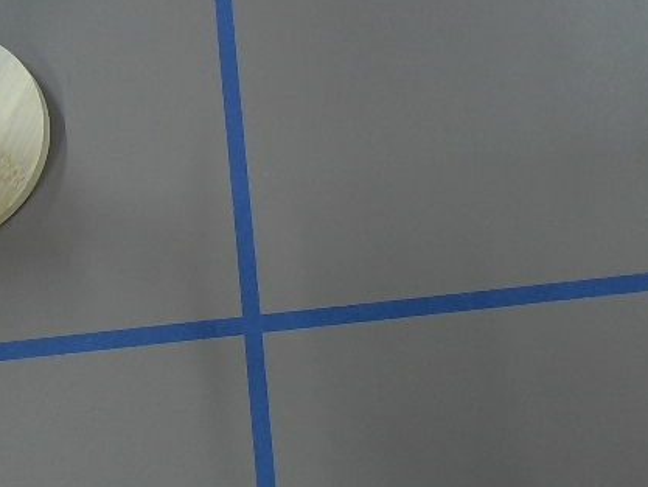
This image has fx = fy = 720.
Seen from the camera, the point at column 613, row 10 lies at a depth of 42.5 centimetres.
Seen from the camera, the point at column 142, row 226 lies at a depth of 40.6 centimetres.
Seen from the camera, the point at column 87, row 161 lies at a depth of 41.2 centimetres.
